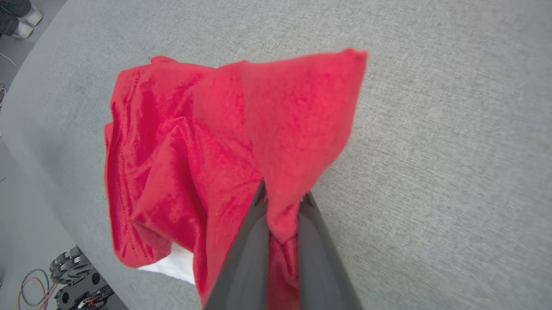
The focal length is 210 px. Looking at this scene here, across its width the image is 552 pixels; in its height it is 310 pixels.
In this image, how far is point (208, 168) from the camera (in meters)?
0.128

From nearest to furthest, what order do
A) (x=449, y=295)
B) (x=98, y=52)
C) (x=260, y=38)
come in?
(x=449, y=295) → (x=260, y=38) → (x=98, y=52)

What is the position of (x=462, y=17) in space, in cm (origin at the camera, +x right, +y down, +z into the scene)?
(15.4, -11.3, 16.5)

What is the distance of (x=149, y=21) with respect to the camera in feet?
0.887

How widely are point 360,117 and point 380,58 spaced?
0.055 meters

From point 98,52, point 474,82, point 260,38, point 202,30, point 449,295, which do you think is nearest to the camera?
point 449,295

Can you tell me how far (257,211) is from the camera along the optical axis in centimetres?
7.7

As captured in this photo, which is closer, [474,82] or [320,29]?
[474,82]

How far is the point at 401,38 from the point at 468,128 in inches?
3.47

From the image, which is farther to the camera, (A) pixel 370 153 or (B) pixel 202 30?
(B) pixel 202 30

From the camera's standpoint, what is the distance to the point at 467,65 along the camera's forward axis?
0.152 m

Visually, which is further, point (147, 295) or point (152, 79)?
point (147, 295)

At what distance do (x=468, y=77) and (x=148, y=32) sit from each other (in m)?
0.340

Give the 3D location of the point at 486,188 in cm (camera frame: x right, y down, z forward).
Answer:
(13.5, 2.2, 13.0)

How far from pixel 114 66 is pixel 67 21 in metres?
0.234

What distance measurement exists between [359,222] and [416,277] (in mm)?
46

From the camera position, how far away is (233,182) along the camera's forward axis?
0.395 feet

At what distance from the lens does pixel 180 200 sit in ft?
0.426

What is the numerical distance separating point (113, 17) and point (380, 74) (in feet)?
1.245

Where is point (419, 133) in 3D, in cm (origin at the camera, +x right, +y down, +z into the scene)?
(10.2, -1.5, 14.8)

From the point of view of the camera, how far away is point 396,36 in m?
0.172

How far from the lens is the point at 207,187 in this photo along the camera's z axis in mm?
129

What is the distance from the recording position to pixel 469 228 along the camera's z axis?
12.7cm
